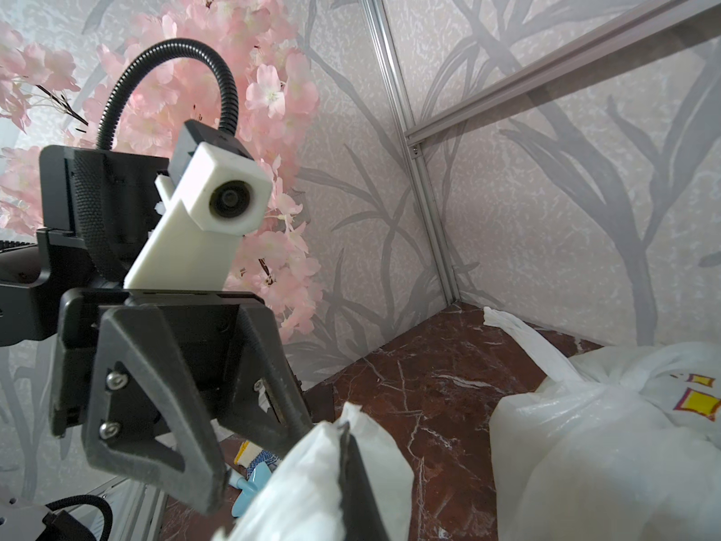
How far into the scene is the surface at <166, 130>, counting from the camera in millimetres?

283 millimeters

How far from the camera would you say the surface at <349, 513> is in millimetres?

63 millimeters

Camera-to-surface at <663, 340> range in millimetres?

457 millimeters

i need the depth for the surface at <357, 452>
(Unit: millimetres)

83 millimeters

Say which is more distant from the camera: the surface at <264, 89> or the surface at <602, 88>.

the surface at <602, 88>

